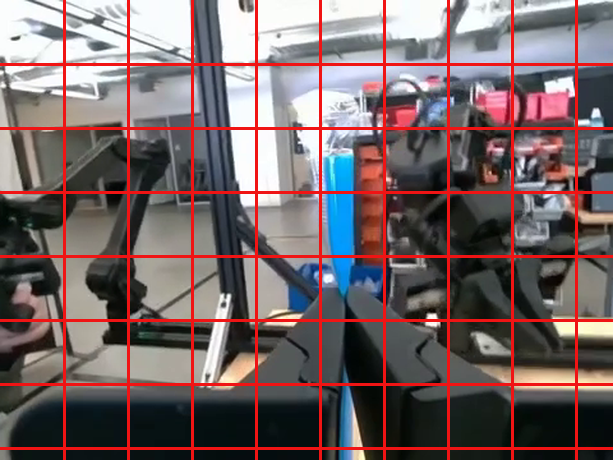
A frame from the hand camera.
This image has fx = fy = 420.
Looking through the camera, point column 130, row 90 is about 5.01 m away.
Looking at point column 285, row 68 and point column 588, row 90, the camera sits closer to point column 588, row 90.
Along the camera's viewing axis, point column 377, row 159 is 2.50 m out.
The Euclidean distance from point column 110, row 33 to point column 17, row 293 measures 4.19 m.
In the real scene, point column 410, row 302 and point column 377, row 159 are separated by 2.21 m, point to point.
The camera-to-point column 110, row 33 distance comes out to 3.90 m.
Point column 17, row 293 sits 0.53 m from the camera.
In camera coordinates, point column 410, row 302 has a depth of 0.37 m.
